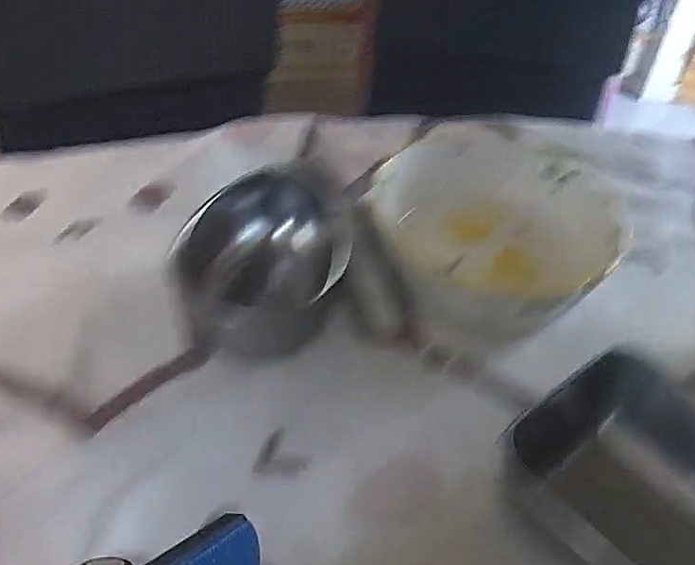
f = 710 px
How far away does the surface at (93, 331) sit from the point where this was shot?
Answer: About 360 millimeters.
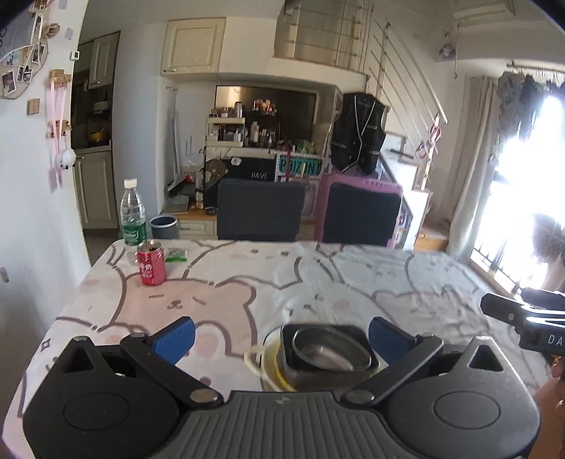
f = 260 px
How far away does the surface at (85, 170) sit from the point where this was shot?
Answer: About 1859 millimeters.
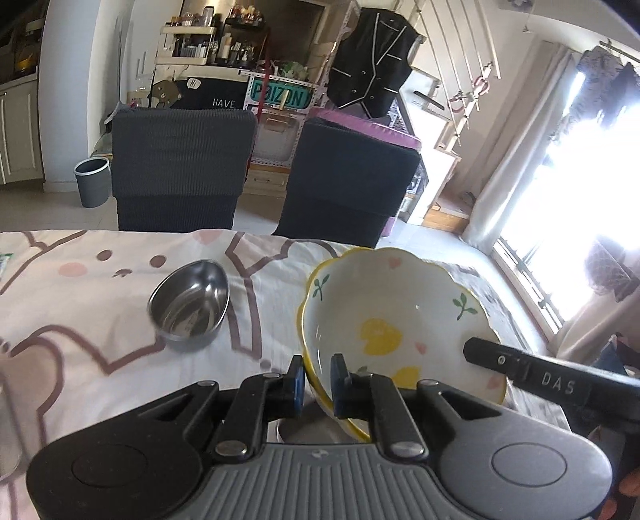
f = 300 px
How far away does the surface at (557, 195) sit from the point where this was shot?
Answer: About 1884 millimeters.
